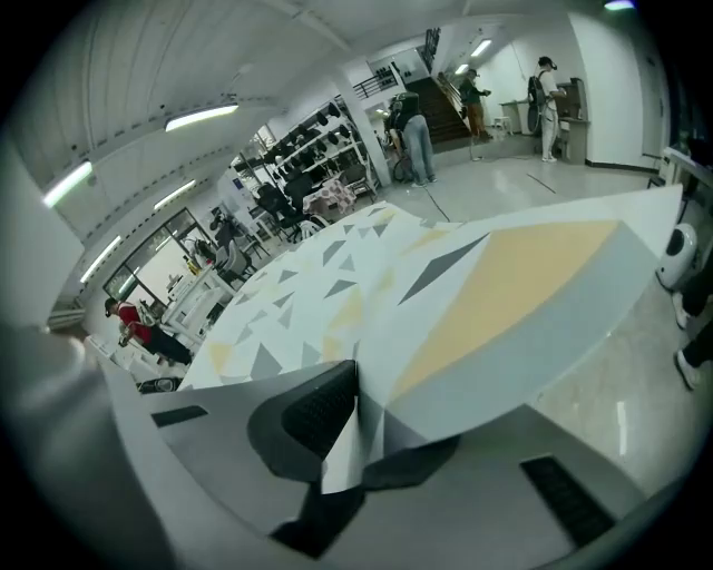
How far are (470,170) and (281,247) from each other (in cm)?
381.6

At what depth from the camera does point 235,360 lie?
330mm

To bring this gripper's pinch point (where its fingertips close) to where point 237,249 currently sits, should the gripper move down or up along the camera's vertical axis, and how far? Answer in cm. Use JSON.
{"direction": "up", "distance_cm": 34.5}

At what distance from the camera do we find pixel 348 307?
303 mm

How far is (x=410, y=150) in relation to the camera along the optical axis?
2005mm

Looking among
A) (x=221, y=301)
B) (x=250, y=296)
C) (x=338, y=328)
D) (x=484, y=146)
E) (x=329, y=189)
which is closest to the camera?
(x=338, y=328)

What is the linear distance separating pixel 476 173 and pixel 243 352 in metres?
3.321

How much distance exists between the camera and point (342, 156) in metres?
2.711

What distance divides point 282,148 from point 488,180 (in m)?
3.796

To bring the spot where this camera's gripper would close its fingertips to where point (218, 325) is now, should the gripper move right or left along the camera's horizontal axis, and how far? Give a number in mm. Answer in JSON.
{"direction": "left", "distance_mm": 495}

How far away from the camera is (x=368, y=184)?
9.400 ft

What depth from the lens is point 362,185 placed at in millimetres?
2865

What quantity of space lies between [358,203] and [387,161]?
1.212m

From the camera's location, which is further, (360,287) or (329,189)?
(329,189)

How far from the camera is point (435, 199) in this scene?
6.286 ft

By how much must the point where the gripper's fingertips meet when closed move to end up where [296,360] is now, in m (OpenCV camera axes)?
(-0.099, 0.086, 0.160)

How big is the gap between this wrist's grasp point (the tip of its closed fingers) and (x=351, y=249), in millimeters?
368

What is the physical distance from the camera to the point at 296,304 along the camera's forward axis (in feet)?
1.257

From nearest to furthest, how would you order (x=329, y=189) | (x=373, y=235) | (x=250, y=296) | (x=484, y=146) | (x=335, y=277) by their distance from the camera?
1. (x=335, y=277)
2. (x=373, y=235)
3. (x=250, y=296)
4. (x=329, y=189)
5. (x=484, y=146)

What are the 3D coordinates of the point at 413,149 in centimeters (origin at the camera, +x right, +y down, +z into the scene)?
(77.9, -182.9, 196.5)

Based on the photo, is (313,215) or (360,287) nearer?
(360,287)

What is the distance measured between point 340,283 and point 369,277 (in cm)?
7.0

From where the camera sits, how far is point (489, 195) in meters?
1.524

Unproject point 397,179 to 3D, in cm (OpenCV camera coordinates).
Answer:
(79.0, -203.7, 309.9)

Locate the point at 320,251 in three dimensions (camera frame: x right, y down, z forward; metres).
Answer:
(-0.123, -0.093, 0.534)

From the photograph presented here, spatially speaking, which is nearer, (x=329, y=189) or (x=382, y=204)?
(x=382, y=204)

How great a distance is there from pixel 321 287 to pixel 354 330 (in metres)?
0.161
